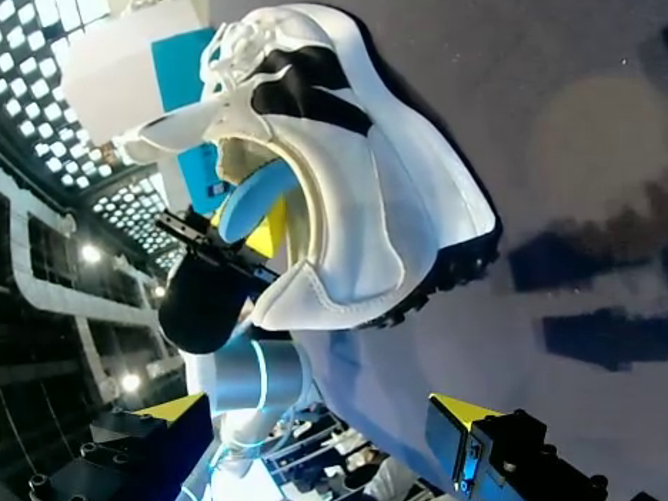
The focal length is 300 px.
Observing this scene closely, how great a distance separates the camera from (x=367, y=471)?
9.162ft

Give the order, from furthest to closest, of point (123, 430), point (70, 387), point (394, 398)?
1. point (70, 387)
2. point (394, 398)
3. point (123, 430)

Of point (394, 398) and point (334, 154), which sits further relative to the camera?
point (394, 398)

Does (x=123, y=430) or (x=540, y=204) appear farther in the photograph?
(x=540, y=204)

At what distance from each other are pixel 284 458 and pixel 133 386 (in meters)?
4.055

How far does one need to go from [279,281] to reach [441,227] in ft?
0.259

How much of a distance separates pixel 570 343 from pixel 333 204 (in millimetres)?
131

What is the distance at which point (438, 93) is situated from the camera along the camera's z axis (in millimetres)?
138

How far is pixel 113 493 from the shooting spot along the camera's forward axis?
3.3cm

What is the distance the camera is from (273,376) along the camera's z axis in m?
0.369

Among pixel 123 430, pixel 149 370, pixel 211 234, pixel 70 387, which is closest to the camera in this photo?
pixel 123 430

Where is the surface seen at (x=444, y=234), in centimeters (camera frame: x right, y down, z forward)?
(5.2, -0.8, 13.6)

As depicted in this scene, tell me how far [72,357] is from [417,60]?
657.9 cm

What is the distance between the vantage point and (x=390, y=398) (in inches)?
13.64

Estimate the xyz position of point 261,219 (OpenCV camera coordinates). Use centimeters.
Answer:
(-4.1, -1.9, 17.1)

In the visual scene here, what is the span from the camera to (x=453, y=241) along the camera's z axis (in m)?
0.136

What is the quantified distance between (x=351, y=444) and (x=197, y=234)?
381.6 centimetres

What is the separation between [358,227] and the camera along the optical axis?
0.401ft

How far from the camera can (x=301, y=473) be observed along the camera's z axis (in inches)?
128.43

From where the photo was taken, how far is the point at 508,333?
0.485 ft

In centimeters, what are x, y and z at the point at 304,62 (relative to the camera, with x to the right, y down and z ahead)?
(-1.5, -11.1, 15.1)

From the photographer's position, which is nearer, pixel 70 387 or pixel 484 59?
pixel 484 59

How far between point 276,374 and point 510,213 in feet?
1.138
